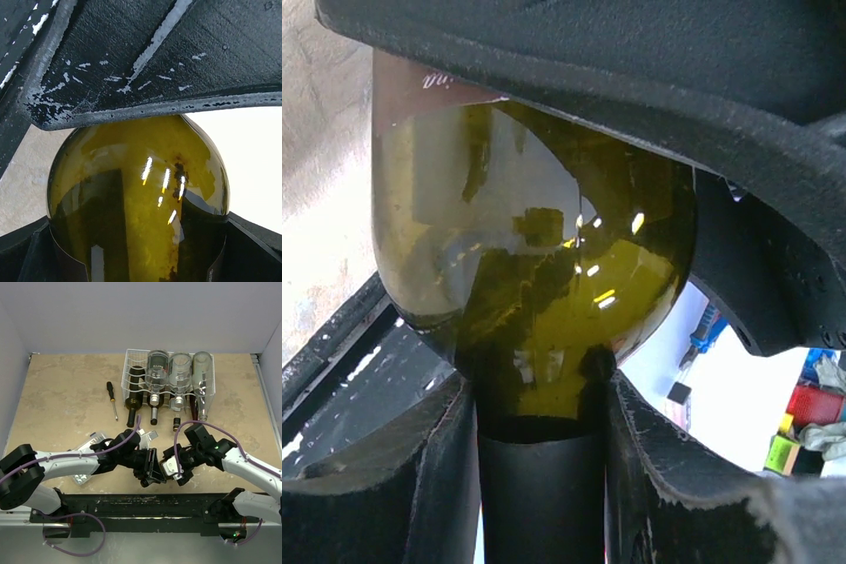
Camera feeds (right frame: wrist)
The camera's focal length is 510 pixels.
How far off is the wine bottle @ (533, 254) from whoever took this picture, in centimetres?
9.0 centimetres.
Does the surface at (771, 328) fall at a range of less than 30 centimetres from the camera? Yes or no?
Yes.
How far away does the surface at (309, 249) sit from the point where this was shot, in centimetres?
18.2 centimetres.
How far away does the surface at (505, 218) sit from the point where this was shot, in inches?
3.5 inches.
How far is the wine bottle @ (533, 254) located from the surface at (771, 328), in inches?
3.7 inches.
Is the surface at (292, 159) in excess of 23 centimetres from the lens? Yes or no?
No.
